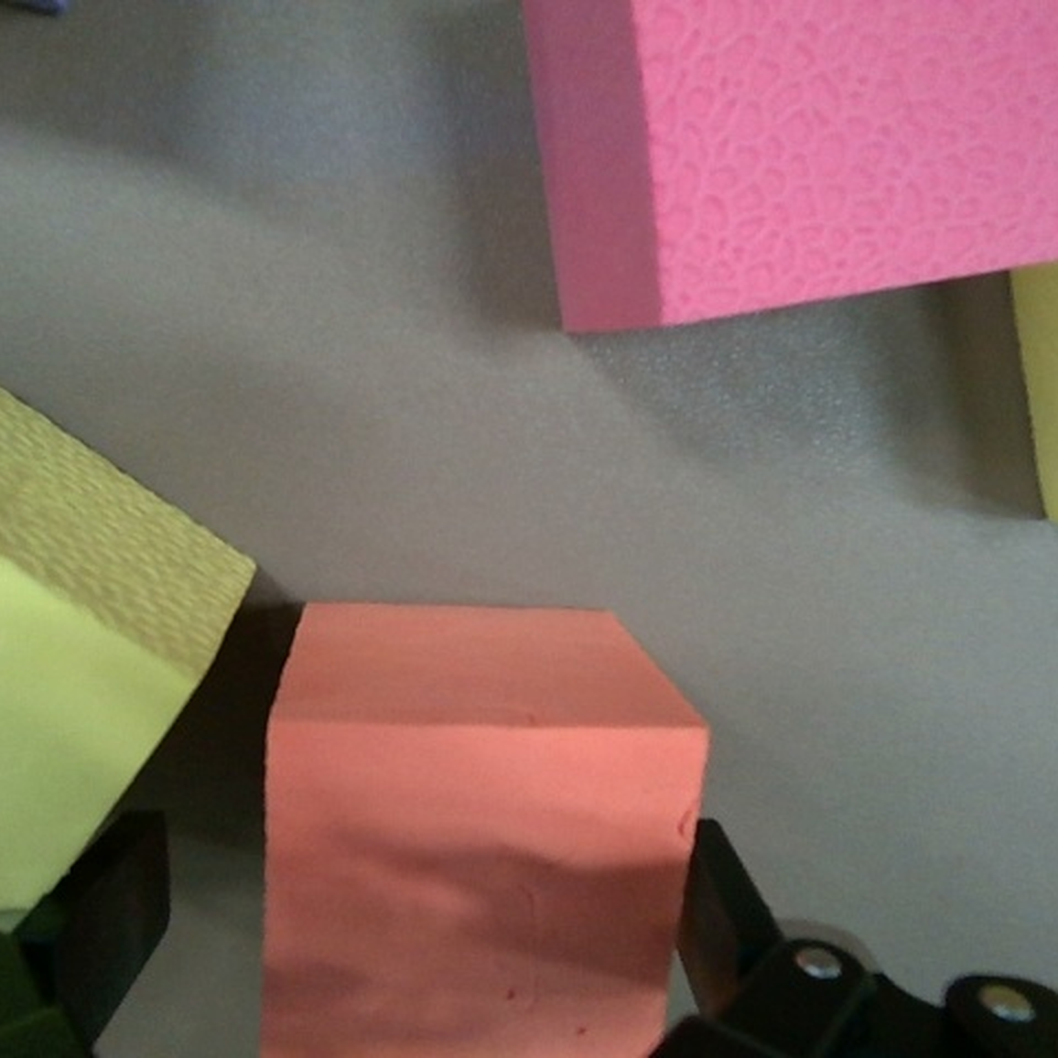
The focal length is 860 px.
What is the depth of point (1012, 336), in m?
0.173
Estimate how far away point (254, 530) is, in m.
0.165
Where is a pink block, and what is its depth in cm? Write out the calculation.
Position in the image: (483, 772)
Edge pixels: (268, 830), (691, 837)
Span in the image = √((691 - 268)² + (837 - 830)²) = 423 px
Physical span ≈ 6.1 cm
Distance from the camera = focal length · physical span / span in the image = 860 · 6.1 / 423 = 12.4 cm
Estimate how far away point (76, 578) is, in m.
0.112
